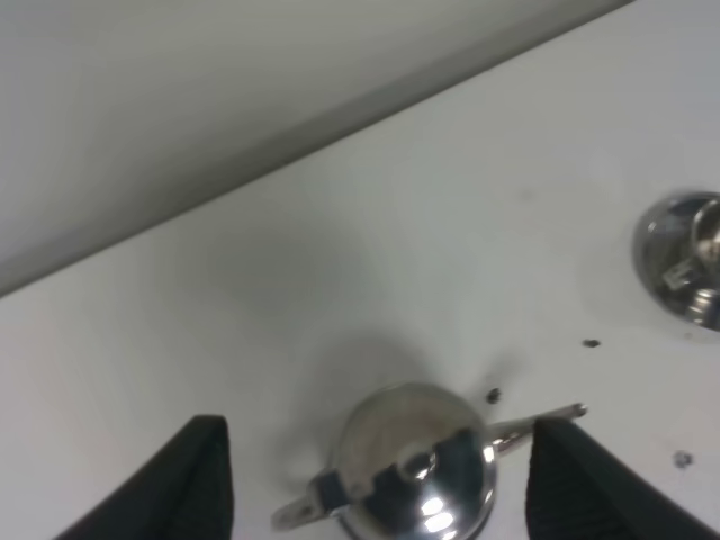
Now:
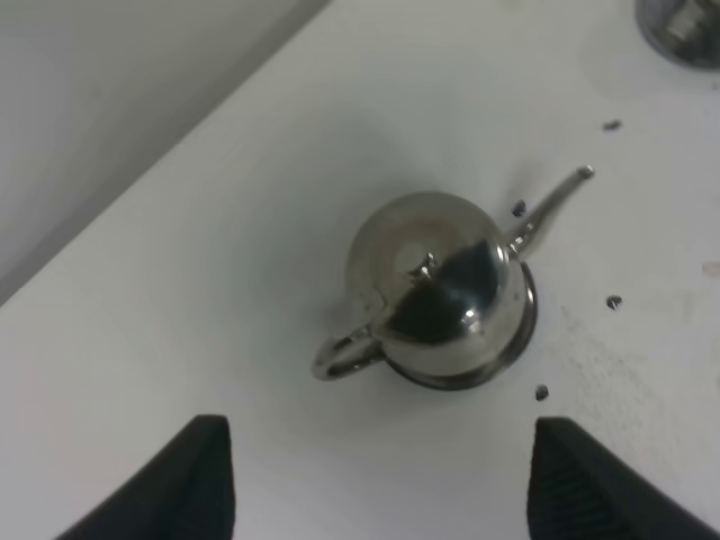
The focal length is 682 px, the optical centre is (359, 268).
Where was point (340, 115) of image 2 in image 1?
[346, 250]
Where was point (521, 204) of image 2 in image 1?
[497, 392]
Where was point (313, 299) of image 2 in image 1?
[275, 428]
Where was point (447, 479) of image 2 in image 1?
out of view
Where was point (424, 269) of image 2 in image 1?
[423, 472]
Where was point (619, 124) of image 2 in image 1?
[598, 343]
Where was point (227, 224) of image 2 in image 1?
[206, 323]
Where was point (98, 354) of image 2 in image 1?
[29, 422]
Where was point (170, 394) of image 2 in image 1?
[98, 487]
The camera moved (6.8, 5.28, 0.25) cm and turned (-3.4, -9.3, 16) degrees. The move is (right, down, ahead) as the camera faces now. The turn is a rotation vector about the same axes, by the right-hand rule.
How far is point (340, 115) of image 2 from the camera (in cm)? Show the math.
Same point in image 1: (346, 250)
Lens distortion: small
With the camera's turn undone = (346, 250) rotated by (3.4, 9.3, -16) degrees = (446, 198)
Shift in x = 446 - 340 = 106 px
Pixels from centre = 446 - 359 = 87 px
Depth = (focal length * move right - pixels from centre * move ahead) / shift = (682 * 6.8 - 87 * 0.25) / 106 = (4637.6 - 21.75) / 106 = 4615.85 / 106 = 43.5 cm
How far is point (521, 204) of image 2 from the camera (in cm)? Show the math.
Same point in image 1: (497, 392)
Lens distortion: small
With the camera's turn undone = (497, 392) rotated by (3.4, 9.3, -16) degrees = (639, 296)
Shift in x = 639 - 521 = 118 px
Pixels from centre = 639 - 359 = 280 px
Depth = (focal length * move right - pixels from centre * move ahead) / shift = (682 * 6.8 - 280 * 0.25) / 118 = (4637.6 - 70) / 118 = 4567.6 / 118 = 38.7 cm
